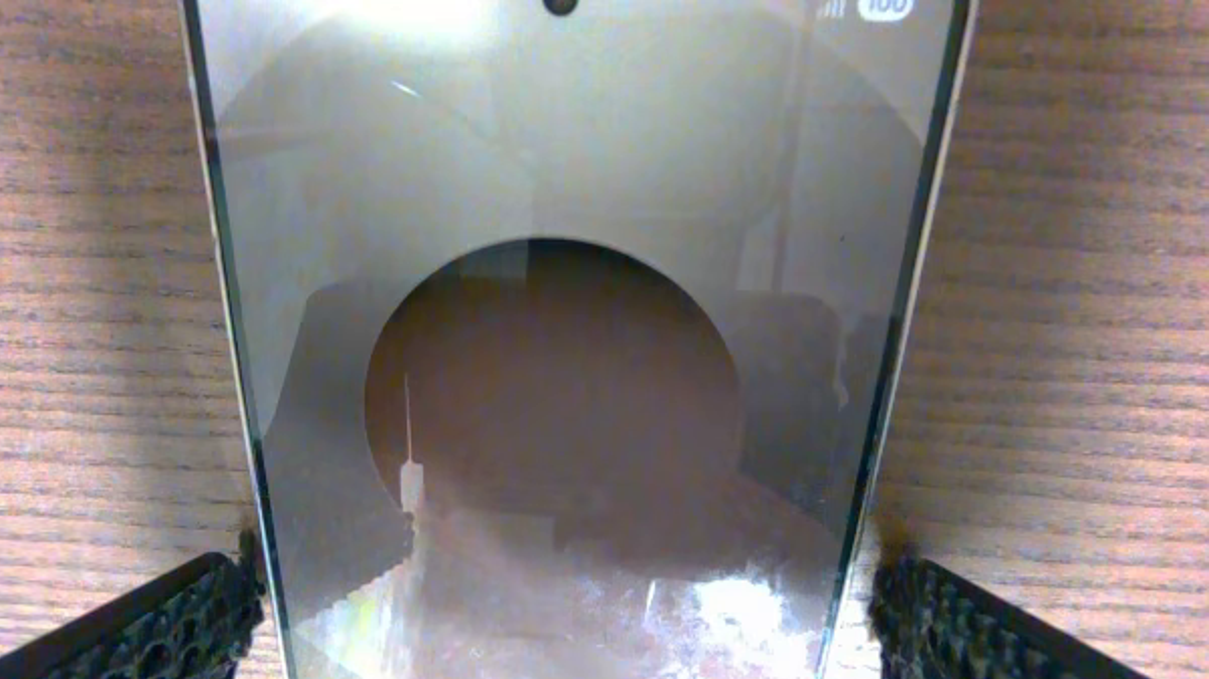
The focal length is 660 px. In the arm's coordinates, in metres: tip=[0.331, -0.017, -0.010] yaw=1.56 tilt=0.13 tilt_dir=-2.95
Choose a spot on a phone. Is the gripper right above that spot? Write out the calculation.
Phone: at (565, 242)
Going straight down, the gripper lands at: (562, 595)
Gap right in the picture: about -0.001 m
Gap up in the picture: about 0.051 m
Picture right, in the arm's axes = (cos(yaw), sin(yaw)) = (cos(1.56), sin(1.56)) = (0.011, 1.000)
Picture up, in the arm's axes = (-sin(yaw), cos(yaw)) = (-1.000, 0.011)
Move = gap right * picture right + gap up * picture up = -0.001 * (0.011, 1.000) + 0.051 * (-1.000, 0.011) = (-0.051, 0.000) m
Target = tip + move = (0.331, -0.017) + (-0.051, 0.000) = (0.280, -0.017) m
Length of the move = sqrt((-0.051)^2 + 0.000^2) = 0.051 m
Lined up (within 0.02 m)? 0.051 >= 0.02, so no
